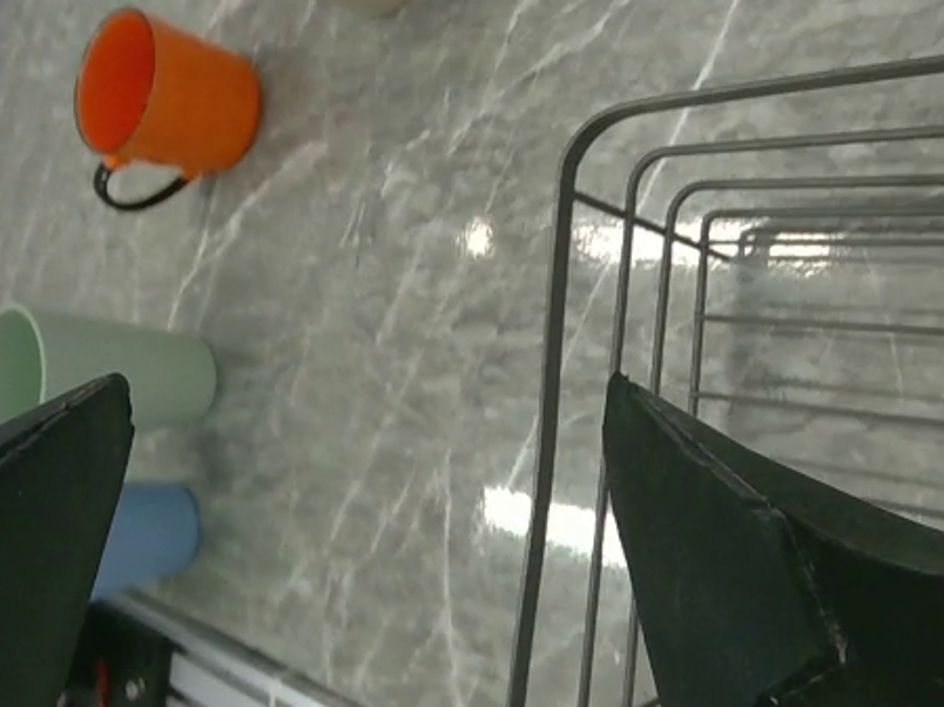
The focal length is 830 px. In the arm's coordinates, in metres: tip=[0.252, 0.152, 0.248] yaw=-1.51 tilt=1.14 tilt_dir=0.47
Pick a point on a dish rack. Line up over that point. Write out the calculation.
Dish rack: pixel (825, 288)
Where the gripper would land: (773, 391)
Offset right in the image: about 0.021 m
Offset up in the image: about 0.040 m
Image right, in the arm's axes = (cos(yaw), sin(yaw)) = (cos(-1.51), sin(-1.51)) = (0.061, -0.998)
Image up, in the arm's axes = (-sin(yaw), cos(yaw)) = (0.998, 0.061)
Move = offset right * image right + offset up * image up = 0.021 * (0.061, -0.998) + 0.040 * (0.998, 0.061) = (0.041, -0.019) m
Goal = tip + move = (0.252, 0.152) + (0.041, -0.019) = (0.293, 0.133) m
Distance to move = sqrt(0.041^2 + (-0.019)^2) = 0.045 m
Already lined up (within 0.02 m)? 0.045 >= 0.02, so no
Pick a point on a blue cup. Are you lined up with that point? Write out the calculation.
Blue cup: pixel (154, 529)
Where the gripper would land: (773, 391)
Offset right in the image: about -0.360 m
Offset up in the image: about -0.087 m
Image right, in the arm's axes = (cos(yaw), sin(yaw)) = (cos(-1.51), sin(-1.51)) = (0.061, -0.998)
Image up, in the arm's axes = (-sin(yaw), cos(yaw)) = (0.998, 0.061)
Move = offset right * image right + offset up * image up = -0.360 * (0.061, -0.998) + (-0.087) * (0.998, 0.061) = (-0.109, 0.354) m
Goal = tip + move = (0.252, 0.152) + (-0.109, 0.354) = (0.143, 0.506) m
Distance to move = sqrt((-0.109)^2 + 0.354^2) = 0.370 m
Lined up (within 0.02 m)? 0.370 >= 0.02, so no
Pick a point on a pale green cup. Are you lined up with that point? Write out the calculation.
Pale green cup: pixel (13, 355)
Where the gripper would land: (773, 391)
Offset right in the image: about -0.405 m
Offset up in the image: about 0.022 m
Image right, in the arm's axes = (cos(yaw), sin(yaw)) = (cos(-1.51), sin(-1.51)) = (0.061, -0.998)
Image up, in the arm's axes = (-sin(yaw), cos(yaw)) = (0.998, 0.061)
Move = offset right * image right + offset up * image up = -0.405 * (0.061, -0.998) + 0.022 * (0.998, 0.061) = (-0.003, 0.406) m
Goal = tip + move = (0.252, 0.152) + (-0.003, 0.406) = (0.249, 0.558) m
Distance to move = sqrt((-0.003)^2 + 0.406^2) = 0.406 m
Lined up (within 0.02 m)? 0.406 >= 0.02, so no
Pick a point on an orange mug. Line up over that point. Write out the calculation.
Orange mug: pixel (162, 97)
Where the gripper would land: (773, 391)
Offset right in the image: about -0.301 m
Offset up in the image: about 0.169 m
Image right, in the arm's axes = (cos(yaw), sin(yaw)) = (cos(-1.51), sin(-1.51)) = (0.061, -0.998)
Image up, in the arm's axes = (-sin(yaw), cos(yaw)) = (0.998, 0.061)
Move = offset right * image right + offset up * image up = -0.301 * (0.061, -0.998) + 0.169 * (0.998, 0.061) = (0.150, 0.311) m
Goal = tip + move = (0.252, 0.152) + (0.150, 0.311) = (0.402, 0.463) m
Distance to move = sqrt(0.150^2 + 0.311^2) = 0.345 m
Already lined up (within 0.02 m)? 0.345 >= 0.02, so no
